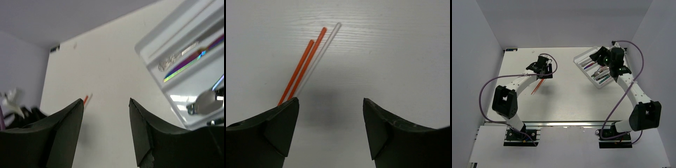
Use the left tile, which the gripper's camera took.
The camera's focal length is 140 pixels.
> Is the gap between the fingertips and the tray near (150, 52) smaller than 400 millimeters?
yes
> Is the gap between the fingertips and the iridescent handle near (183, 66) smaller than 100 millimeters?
no
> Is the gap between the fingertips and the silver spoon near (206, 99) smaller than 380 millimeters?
yes
